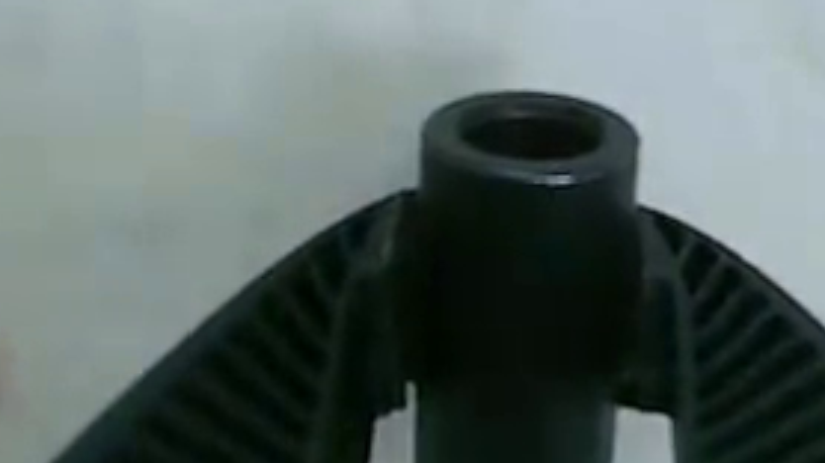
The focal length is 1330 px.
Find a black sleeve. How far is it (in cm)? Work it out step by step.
Pixel: (517, 339)
Edges: (398, 317), (644, 308)
Span in pixels = sqrt((644 - 398)**2 + (317 - 308)**2) = 246 px
Physical span ~ 2.2 cm
Distance = focal length * physical span / span in pixels = 1330 * 2.2 / 246 = 11.9 cm
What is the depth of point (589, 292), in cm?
11.6
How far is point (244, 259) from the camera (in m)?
0.135
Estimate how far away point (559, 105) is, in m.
0.125
